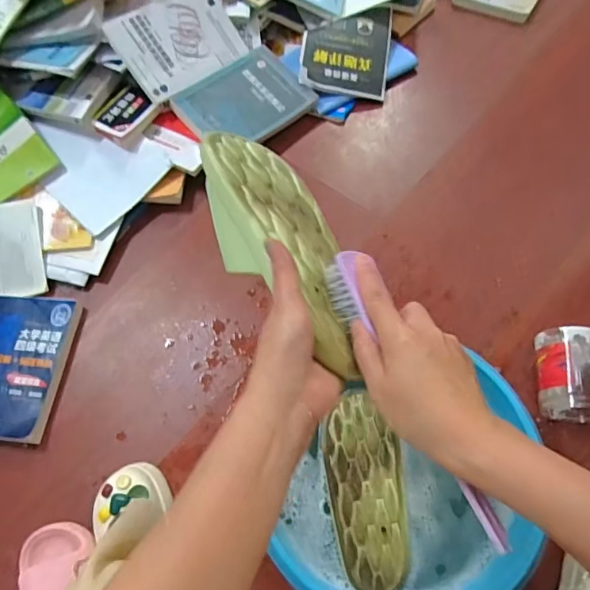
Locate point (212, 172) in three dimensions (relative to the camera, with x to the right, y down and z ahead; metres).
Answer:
(-0.070, -0.103, 0.414)

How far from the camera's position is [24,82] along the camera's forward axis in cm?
101.5

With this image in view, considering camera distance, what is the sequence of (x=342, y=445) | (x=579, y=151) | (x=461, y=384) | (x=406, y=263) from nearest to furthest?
1. (x=461, y=384)
2. (x=342, y=445)
3. (x=406, y=263)
4. (x=579, y=151)

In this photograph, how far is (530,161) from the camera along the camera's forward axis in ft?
3.287

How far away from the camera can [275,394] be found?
1.077 ft

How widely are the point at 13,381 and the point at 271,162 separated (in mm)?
644

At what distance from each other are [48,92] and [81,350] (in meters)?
0.562

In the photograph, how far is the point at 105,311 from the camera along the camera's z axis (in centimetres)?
91.0

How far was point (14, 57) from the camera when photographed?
97.1cm

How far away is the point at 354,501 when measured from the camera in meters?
0.636

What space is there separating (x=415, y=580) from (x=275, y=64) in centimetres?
98.8

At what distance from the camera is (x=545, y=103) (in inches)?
42.21

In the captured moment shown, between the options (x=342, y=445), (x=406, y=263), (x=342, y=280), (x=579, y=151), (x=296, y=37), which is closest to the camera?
(x=342, y=280)

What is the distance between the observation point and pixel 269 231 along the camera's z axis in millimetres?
400

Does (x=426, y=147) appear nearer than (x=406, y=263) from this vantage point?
No

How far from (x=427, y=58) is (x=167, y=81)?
0.601 meters

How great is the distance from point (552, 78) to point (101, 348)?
1108mm

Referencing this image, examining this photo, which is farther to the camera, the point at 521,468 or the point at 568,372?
the point at 568,372

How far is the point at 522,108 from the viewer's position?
1.061 meters

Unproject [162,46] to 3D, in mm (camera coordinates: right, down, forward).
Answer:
(-274, -516, 1018)

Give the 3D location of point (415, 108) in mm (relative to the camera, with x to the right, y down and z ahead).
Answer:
(267, -412, 1084)

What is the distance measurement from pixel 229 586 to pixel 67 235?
0.831 m

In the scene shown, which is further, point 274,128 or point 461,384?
point 274,128
